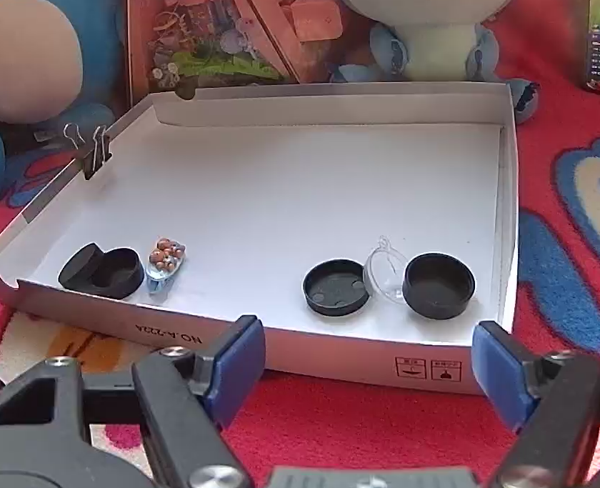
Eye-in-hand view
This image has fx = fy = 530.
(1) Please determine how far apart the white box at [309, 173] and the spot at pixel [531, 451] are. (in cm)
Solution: ~30.4 centimeters
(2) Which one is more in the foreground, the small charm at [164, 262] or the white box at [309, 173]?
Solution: the small charm
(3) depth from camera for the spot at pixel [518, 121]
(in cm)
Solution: ~35.2 centimeters
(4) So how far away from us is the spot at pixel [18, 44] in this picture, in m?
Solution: ~0.395 meters
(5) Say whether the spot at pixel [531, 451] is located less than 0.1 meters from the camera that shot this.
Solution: yes
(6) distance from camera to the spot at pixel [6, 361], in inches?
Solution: ~10.8 inches
